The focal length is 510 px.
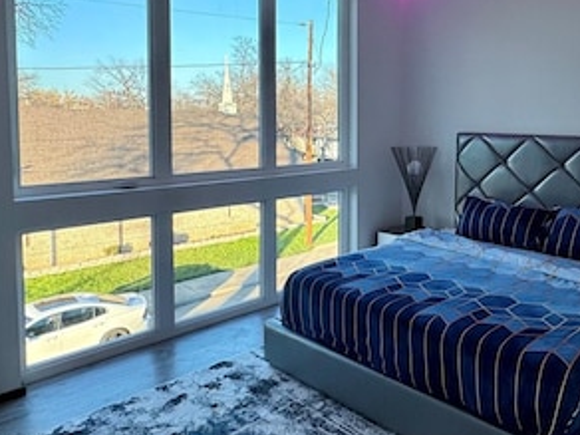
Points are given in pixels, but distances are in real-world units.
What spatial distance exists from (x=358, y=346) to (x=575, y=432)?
1160mm

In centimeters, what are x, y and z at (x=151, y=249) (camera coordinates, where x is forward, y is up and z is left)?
(399, -19, 90)

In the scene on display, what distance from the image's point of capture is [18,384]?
3.53 metres

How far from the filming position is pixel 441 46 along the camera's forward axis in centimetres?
464

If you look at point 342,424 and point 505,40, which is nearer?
point 342,424

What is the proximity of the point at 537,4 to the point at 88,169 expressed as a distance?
3606 millimetres

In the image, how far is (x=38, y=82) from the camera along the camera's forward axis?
343cm

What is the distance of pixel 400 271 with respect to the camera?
3192 mm

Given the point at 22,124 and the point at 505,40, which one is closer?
the point at 22,124

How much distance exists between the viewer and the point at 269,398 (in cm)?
316

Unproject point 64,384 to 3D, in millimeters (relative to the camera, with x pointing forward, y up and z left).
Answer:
(3597, -949, 1261)

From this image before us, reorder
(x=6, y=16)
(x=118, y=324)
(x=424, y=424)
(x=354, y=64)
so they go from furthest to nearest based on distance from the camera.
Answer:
(x=354, y=64)
(x=118, y=324)
(x=6, y=16)
(x=424, y=424)

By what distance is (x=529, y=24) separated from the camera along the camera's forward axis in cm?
387

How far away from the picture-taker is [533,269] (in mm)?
3087

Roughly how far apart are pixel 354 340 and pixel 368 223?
2.41 metres

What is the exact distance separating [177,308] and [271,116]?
64.8 inches

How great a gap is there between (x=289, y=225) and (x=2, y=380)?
2.17m

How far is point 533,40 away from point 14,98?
3719 mm

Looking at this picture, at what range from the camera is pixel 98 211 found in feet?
12.1

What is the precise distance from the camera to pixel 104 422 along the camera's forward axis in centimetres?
311

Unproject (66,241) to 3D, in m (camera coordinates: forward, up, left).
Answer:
(3.64, -0.11, 1.32)

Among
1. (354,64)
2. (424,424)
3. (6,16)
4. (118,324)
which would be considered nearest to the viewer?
(424,424)

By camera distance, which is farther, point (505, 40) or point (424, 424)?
point (505, 40)
